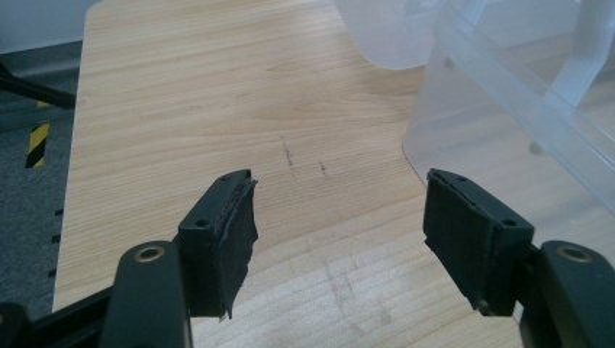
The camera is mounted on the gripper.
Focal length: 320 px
I want the depth gap: how far behind the point at (463, 257) is the table at (180, 109) (centimeters)?
around 17.3 cm
Say whether the point at (205, 312) is located less than 3 cm from the camera that shot this.
no
Checking: how far is the point at (506, 248) from my camera right now (centimeters)?
around 6.9 cm
Given the point at (431, 318) and the point at (147, 221), return the one farther from the camera.
the point at (147, 221)
Work out how far the point at (215, 300) is from the camera's viewpoint. (in centimeters)
around 7.2 cm
How far do you reckon the point at (431, 318) is from the table at (180, 109) (centimeters)?
around 23.1 cm
please estimate depth for the point at (299, 271)
(in centimeters)
around 18.0 cm
Let me check the distance from the point at (463, 257) to the point at (299, 271). (in centimeters)
around 11.4 cm
